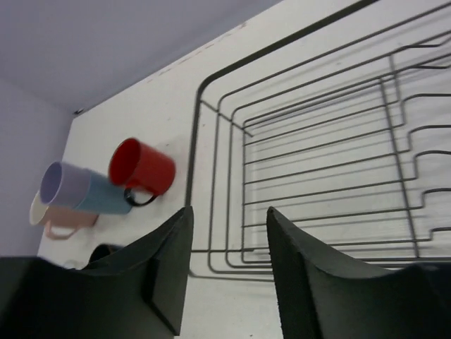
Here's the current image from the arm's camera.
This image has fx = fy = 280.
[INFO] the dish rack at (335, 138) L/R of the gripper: right
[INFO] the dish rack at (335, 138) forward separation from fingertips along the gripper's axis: 18 centimeters
